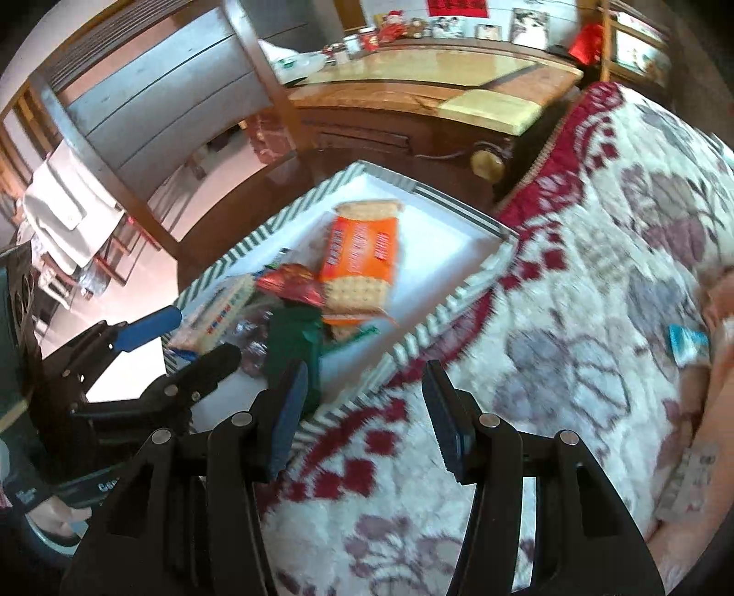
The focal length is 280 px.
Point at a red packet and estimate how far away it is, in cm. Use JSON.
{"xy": [294, 282], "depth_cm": 20.1}
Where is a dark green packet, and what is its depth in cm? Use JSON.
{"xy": [294, 339], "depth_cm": 21.0}
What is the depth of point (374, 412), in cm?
21.6
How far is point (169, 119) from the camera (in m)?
0.313
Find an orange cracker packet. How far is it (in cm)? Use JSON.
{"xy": [363, 256], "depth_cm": 22.1}
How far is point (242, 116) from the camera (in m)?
0.394
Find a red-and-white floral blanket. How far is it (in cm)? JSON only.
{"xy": [597, 275], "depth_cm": 21.4}
